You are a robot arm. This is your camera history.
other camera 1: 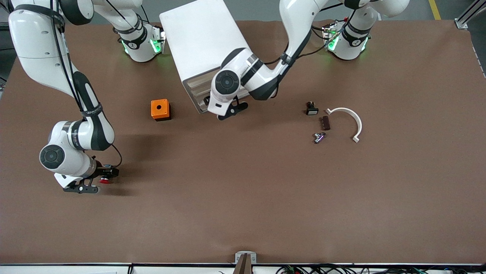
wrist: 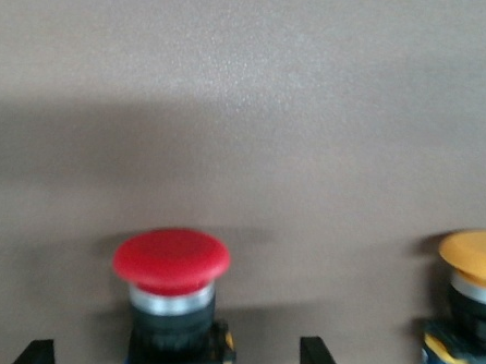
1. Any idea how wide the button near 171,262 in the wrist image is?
38 millimeters
